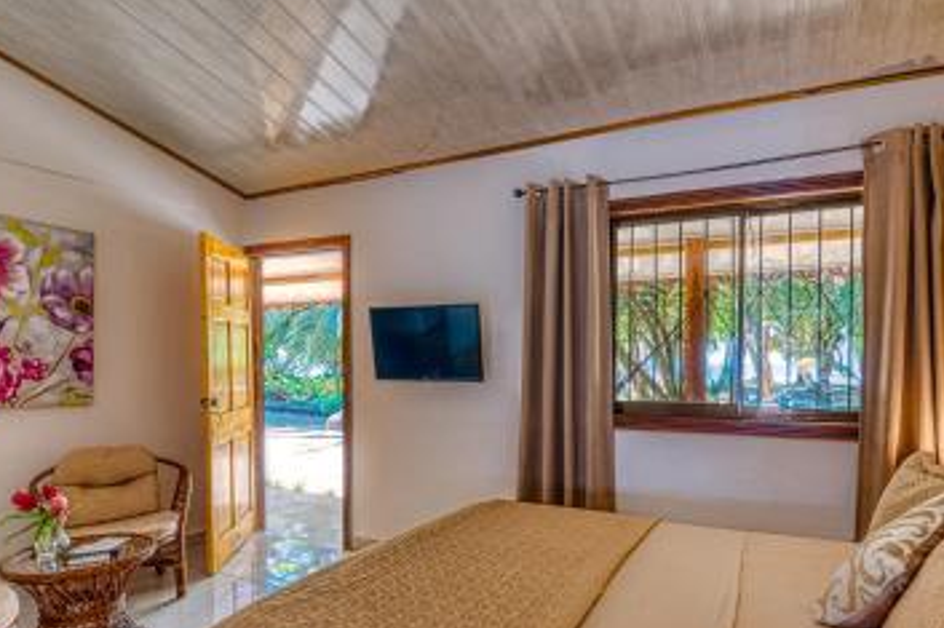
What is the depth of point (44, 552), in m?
2.430
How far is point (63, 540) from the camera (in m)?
2.469
